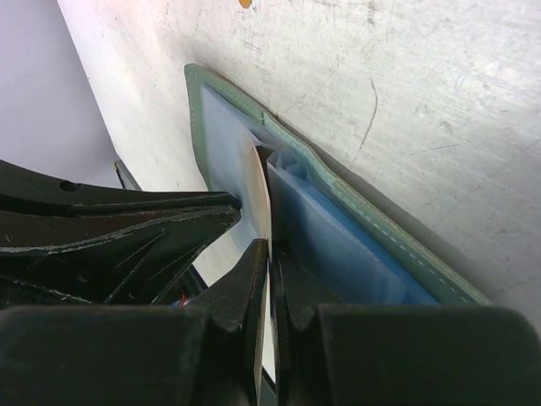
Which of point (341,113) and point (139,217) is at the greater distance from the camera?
point (139,217)
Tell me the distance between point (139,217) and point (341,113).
4 inches
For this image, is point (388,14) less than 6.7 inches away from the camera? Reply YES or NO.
YES
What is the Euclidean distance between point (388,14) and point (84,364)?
3 inches
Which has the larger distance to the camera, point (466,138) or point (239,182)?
point (239,182)
